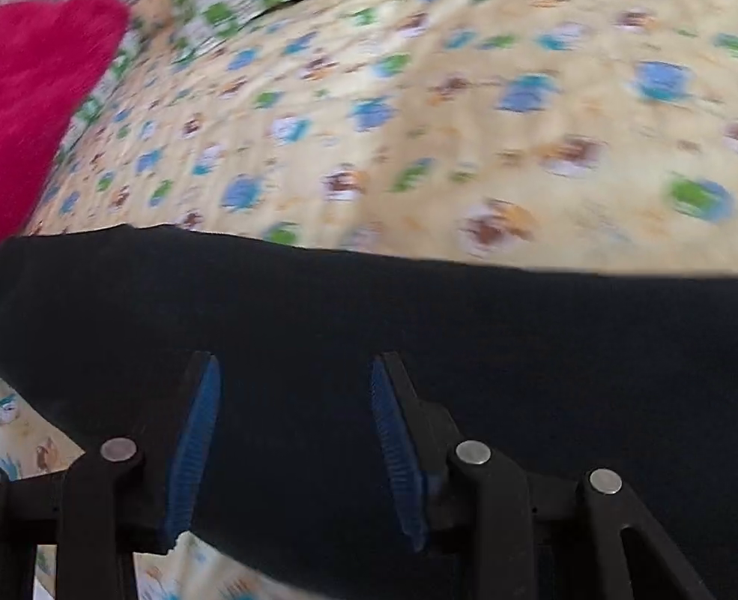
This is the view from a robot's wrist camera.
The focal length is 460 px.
Quick one: depth of the surface at <291, 9>, in millimeters?
around 415 mm
Which of these is closer to the viewer: the surface at <475, 226> or the surface at <555, 36>?
the surface at <475, 226>
the depth at the surface at <270, 454>, in millimeters?
around 169 mm
how far is it the surface at <291, 9> to the surface at <475, 226>
I need it in millimeters.
around 374 mm
What's the range from the camera to the surface at <404, 487>, in millimeters?
around 85 mm
